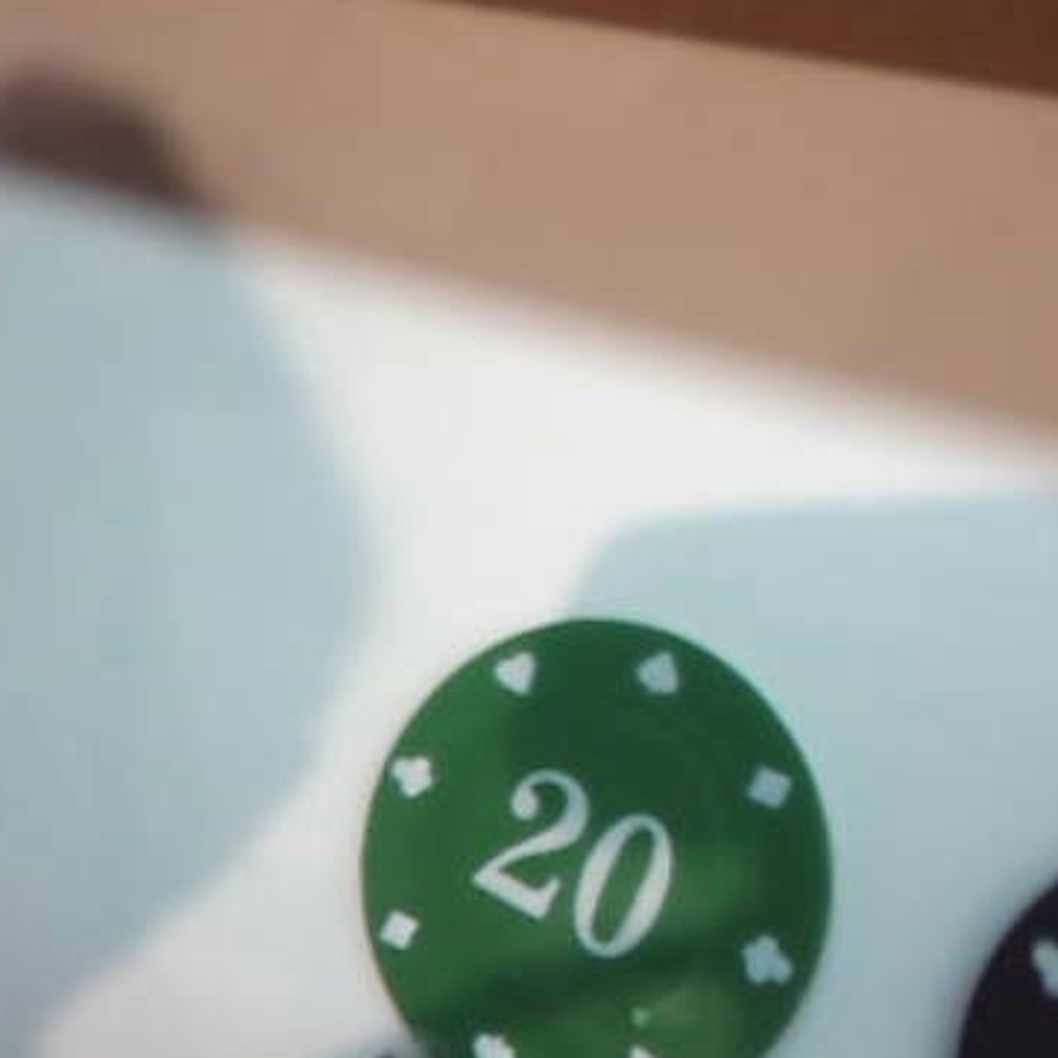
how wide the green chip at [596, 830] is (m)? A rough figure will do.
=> 0.04 metres
